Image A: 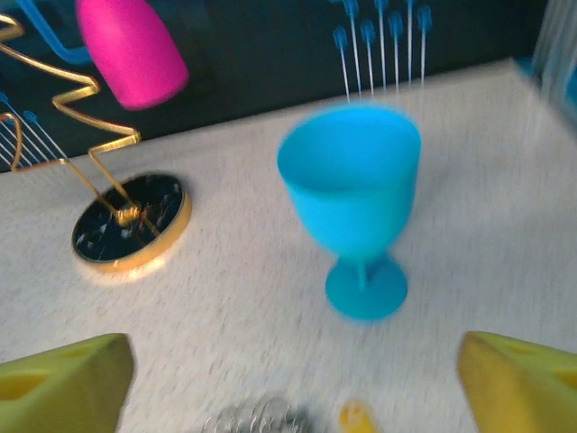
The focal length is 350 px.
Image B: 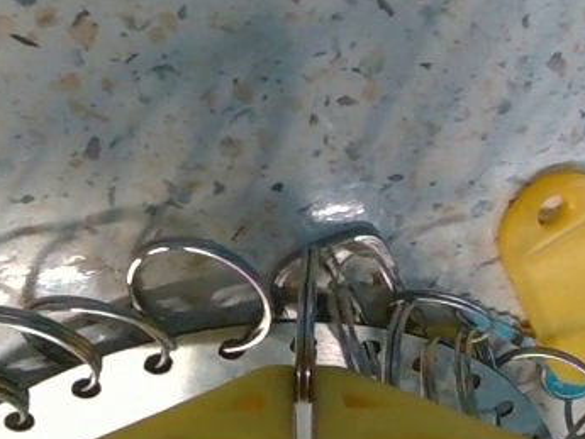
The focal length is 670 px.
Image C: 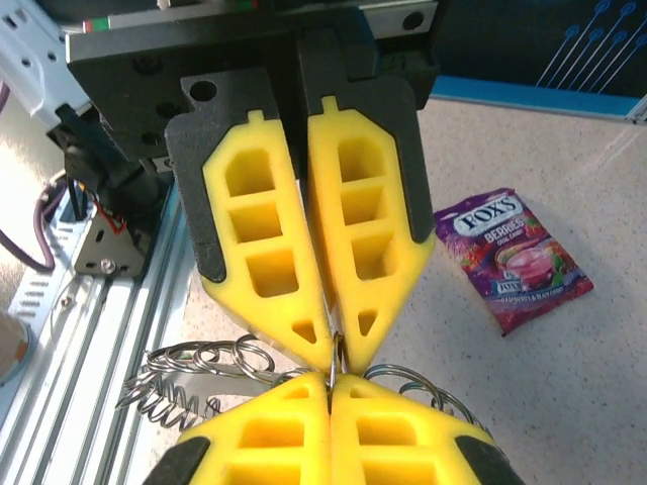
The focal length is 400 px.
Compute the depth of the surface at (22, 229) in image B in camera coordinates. 9.5 cm
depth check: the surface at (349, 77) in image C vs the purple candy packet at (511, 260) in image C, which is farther The purple candy packet at (511, 260) in image C
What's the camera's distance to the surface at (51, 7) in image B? 8.1 cm
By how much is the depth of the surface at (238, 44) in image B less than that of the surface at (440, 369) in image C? 31.0 cm
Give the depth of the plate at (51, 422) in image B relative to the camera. 10.8 cm
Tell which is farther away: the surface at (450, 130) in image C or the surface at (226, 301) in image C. The surface at (450, 130) in image C
